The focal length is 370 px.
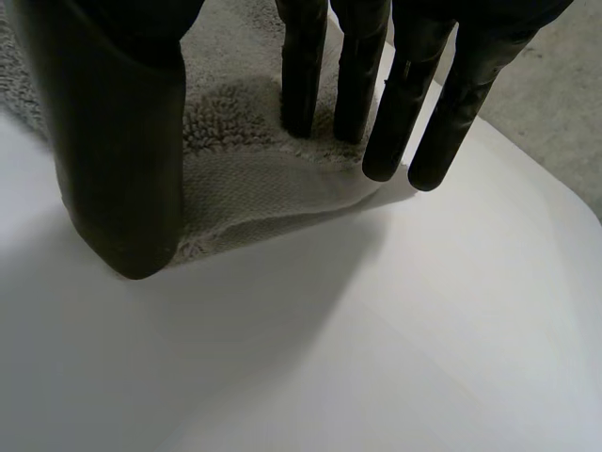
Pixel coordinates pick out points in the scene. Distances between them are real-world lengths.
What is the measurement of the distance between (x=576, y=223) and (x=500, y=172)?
135mm

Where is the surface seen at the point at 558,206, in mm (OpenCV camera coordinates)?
(342, -21, 481)

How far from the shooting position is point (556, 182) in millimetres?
567

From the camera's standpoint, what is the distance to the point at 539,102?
21.51 inches

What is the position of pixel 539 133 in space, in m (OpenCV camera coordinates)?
(0.371, -0.138, 0.564)

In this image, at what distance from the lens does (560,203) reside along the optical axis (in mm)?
497

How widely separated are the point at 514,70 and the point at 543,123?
92 mm

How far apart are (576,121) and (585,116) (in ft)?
0.04

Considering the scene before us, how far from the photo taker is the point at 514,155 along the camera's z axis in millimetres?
538

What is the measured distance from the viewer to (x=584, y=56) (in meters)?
0.50

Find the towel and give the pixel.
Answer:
[235, 179]

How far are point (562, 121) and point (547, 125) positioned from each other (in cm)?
1.9

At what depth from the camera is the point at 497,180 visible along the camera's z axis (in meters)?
0.42

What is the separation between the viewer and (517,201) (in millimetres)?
413

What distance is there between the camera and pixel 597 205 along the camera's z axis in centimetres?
57.2
